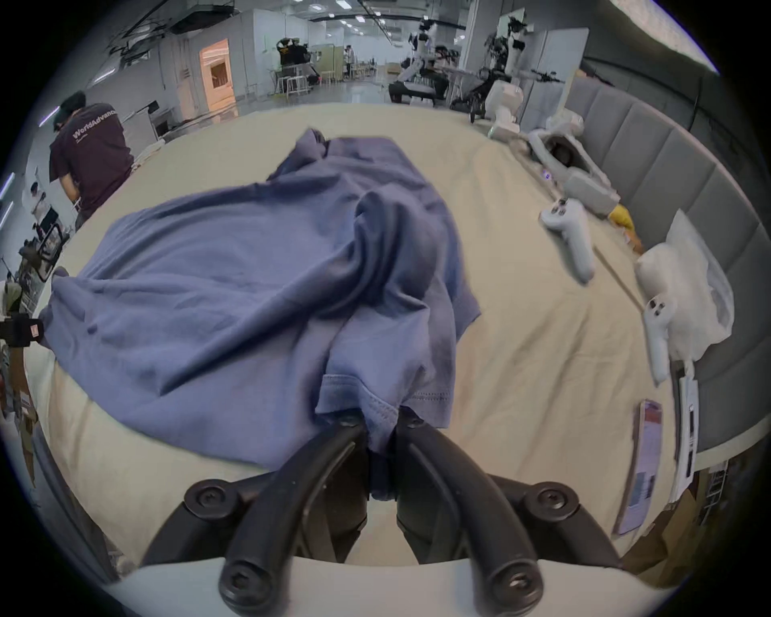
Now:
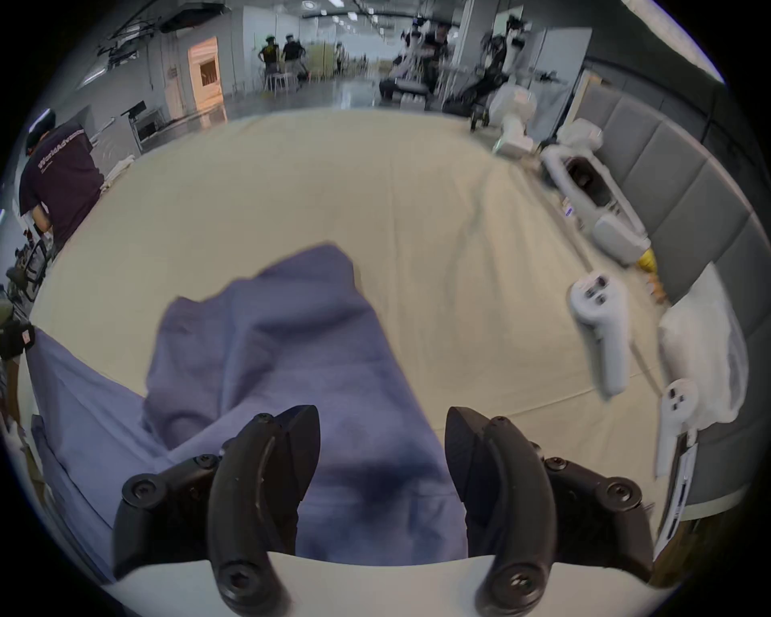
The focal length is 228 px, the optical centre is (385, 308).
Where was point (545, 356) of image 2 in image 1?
[520, 233]
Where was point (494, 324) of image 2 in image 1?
[481, 211]
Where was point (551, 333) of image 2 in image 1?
[524, 224]
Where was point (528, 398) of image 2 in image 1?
[510, 249]
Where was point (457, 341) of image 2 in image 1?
[457, 214]
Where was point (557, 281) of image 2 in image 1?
[529, 203]
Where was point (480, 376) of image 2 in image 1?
[473, 230]
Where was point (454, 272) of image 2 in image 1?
[453, 187]
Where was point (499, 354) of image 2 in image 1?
[485, 224]
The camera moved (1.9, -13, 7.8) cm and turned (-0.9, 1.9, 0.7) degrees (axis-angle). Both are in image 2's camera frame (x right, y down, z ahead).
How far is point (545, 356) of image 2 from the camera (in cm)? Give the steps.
Match in image 1: (520, 233)
Lens distortion: too large to triangulate
Depth by eye ≈ 15.1 cm
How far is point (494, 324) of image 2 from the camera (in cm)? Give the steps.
Match in image 1: (481, 211)
Lens distortion: too large to triangulate
Depth by eye ≈ 16.0 cm
